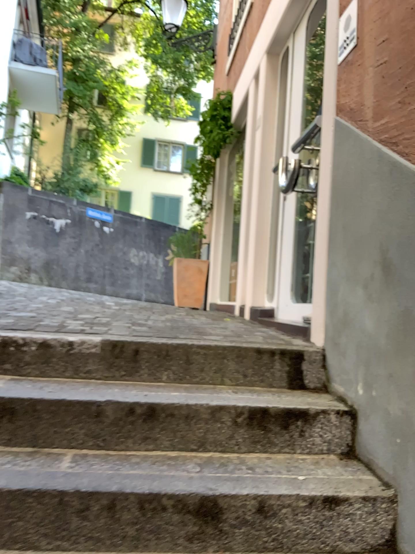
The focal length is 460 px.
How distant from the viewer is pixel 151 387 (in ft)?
5.45

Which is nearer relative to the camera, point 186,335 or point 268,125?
point 186,335

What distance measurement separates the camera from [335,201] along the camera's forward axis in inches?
74.8

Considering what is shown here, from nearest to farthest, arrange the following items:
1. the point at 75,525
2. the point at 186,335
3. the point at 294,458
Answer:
the point at 75,525 < the point at 294,458 < the point at 186,335

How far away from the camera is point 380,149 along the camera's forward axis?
1.55m

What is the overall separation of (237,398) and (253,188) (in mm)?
2653

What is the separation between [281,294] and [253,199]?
119 cm

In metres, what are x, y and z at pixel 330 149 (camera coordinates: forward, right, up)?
(1.97, 0.52, 0.53)

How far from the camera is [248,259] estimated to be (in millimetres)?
3805

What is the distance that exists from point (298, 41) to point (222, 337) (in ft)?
7.56

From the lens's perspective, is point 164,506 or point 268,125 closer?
point 164,506

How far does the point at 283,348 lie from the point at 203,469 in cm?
67

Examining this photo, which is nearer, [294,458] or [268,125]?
[294,458]

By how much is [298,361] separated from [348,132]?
94 cm

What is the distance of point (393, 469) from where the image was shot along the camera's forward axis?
1314 millimetres

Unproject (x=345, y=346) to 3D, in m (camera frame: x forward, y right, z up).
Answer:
(1.71, 0.50, -0.26)

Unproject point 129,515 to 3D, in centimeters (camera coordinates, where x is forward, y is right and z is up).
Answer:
(123, -21, -63)

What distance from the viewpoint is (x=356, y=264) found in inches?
65.2

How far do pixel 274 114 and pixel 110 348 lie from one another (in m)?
2.60

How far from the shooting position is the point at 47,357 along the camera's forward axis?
179 cm

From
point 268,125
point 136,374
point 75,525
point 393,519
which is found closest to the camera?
point 75,525

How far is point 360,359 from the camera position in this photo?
5.17 ft

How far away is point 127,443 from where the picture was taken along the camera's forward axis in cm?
151
